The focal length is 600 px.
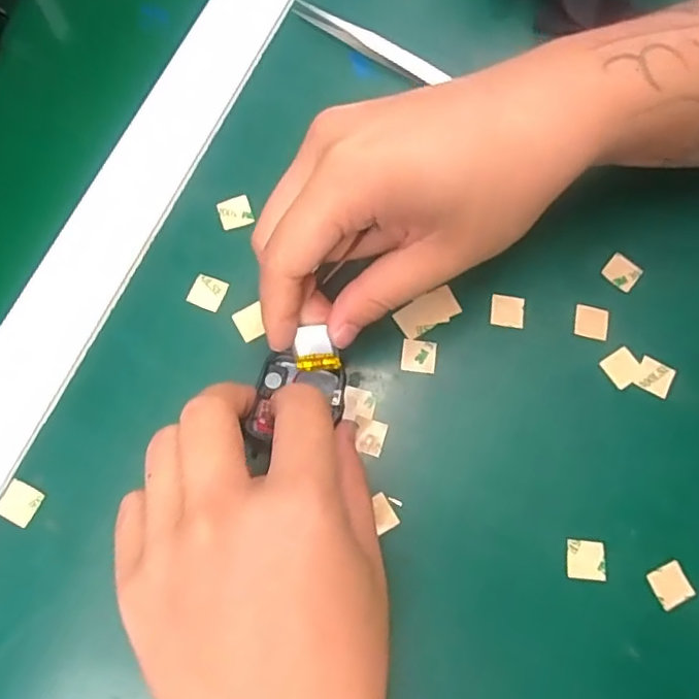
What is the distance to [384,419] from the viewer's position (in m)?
0.265

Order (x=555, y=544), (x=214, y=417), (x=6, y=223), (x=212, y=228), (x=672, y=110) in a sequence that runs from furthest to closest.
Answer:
(x=6, y=223), (x=212, y=228), (x=555, y=544), (x=672, y=110), (x=214, y=417)

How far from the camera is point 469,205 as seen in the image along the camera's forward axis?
0.685 feet

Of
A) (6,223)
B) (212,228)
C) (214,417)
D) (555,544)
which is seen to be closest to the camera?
(214,417)

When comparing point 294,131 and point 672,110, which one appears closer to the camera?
point 672,110

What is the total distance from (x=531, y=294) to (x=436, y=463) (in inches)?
3.70

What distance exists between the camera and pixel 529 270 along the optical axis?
29.1cm

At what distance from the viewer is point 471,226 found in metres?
0.215

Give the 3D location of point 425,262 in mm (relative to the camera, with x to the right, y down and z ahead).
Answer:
(28, -32, 224)

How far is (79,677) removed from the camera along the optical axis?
229 mm

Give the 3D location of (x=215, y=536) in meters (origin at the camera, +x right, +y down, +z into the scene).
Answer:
(-0.038, 0.054, 0.169)

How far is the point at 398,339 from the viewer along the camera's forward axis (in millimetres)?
278

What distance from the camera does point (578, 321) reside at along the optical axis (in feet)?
0.937

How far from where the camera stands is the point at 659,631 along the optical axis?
0.244 metres

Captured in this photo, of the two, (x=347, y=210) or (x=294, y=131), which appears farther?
(x=294, y=131)

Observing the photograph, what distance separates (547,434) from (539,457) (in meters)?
0.011

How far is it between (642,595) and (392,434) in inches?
4.80

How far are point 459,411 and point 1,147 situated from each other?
31.3 centimetres

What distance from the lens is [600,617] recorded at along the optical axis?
24.5cm

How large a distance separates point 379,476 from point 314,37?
23.7 cm

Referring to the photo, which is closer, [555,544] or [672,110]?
[672,110]

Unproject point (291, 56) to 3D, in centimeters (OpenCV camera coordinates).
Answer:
(-3.1, -15.6, 32.3)
